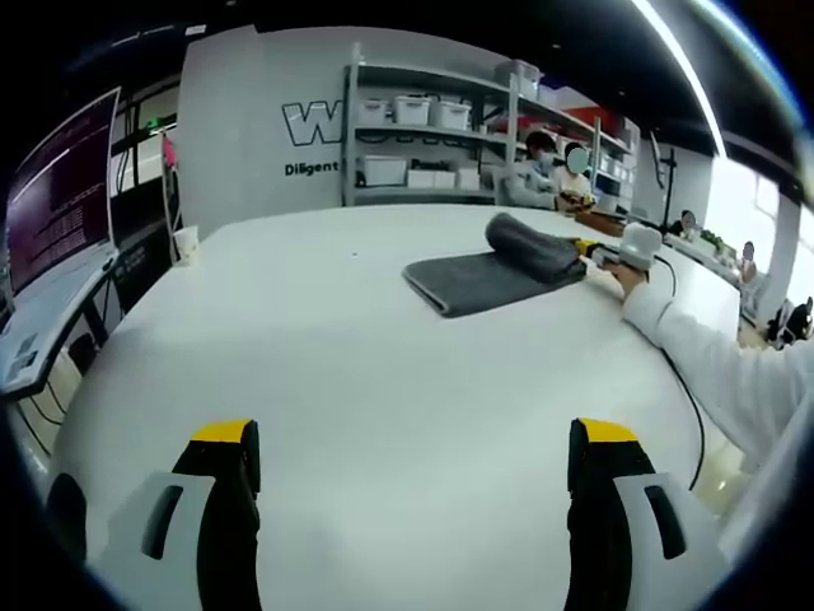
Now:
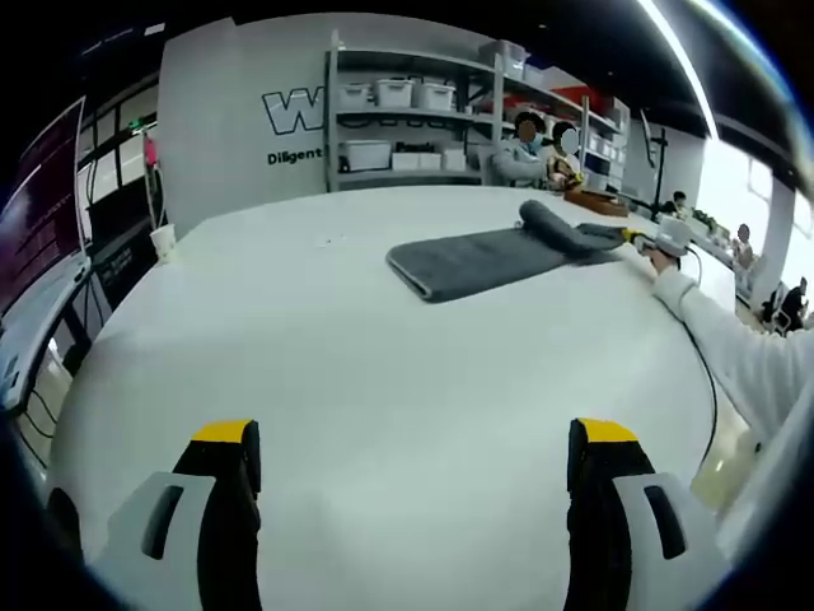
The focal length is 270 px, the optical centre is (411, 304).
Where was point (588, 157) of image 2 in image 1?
[599, 178]
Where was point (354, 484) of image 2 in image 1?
[390, 471]
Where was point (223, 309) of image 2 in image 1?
[252, 311]
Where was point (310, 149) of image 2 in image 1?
[327, 162]
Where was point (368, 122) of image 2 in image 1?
[385, 138]
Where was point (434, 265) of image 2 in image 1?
[451, 281]
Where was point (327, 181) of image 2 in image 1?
[343, 194]
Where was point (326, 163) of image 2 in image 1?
[342, 177]
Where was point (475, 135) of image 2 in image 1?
[489, 155]
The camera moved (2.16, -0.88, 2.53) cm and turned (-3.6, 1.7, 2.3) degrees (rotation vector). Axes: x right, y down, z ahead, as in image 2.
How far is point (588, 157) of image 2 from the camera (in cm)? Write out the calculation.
Match in image 1: (599, 178)
Lens distortion: too large to triangulate
Depth by eye ≈ 321.0 cm
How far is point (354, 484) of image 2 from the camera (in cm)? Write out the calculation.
Match in image 1: (390, 471)
Lens distortion: too large to triangulate
Depth by eye ≈ 14.0 cm
